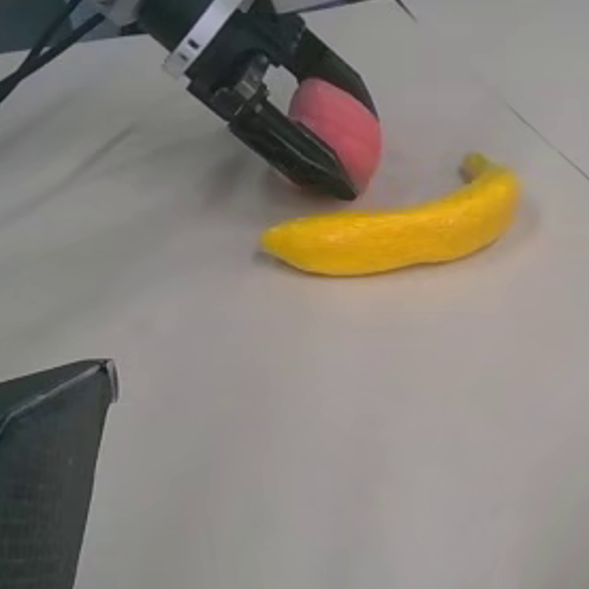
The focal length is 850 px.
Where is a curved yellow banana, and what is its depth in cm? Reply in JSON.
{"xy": [348, 244], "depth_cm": 40.2}
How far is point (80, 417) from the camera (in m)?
0.091
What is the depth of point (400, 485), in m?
0.318
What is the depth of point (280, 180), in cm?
46.9
